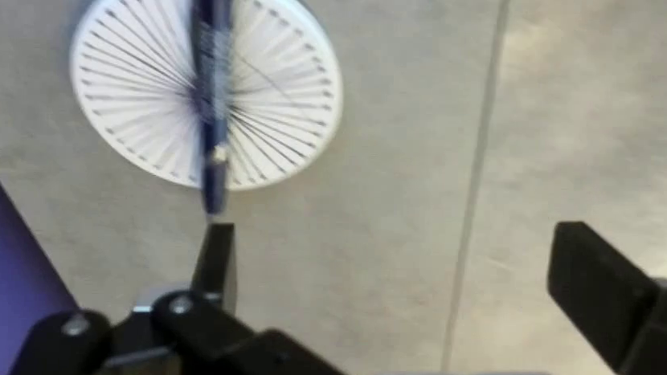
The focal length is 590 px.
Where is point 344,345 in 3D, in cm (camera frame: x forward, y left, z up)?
(35.9, -0.6, -9.5)

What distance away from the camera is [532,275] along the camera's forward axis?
1.010 feet

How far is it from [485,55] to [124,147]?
0.149m

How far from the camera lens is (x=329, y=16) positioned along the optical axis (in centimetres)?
20.7

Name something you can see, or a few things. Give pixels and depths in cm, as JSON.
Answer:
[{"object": "white coaster", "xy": [125, 83], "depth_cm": 21.9}]

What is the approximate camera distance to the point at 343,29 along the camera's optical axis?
0.210 m

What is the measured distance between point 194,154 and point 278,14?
0.076 m

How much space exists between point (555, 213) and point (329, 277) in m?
0.114

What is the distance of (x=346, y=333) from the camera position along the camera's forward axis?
350 millimetres

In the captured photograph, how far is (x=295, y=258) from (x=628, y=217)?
155 mm

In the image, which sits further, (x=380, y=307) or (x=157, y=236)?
(x=380, y=307)

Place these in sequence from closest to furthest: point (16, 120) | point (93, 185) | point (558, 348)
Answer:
point (16, 120)
point (93, 185)
point (558, 348)

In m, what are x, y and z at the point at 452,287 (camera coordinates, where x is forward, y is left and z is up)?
(0.317, -0.061, -0.052)

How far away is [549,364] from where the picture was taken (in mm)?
370

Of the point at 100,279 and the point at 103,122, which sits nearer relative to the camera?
the point at 103,122

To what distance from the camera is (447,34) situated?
0.696ft

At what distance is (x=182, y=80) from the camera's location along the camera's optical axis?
219 mm

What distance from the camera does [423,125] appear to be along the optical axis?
0.790 feet
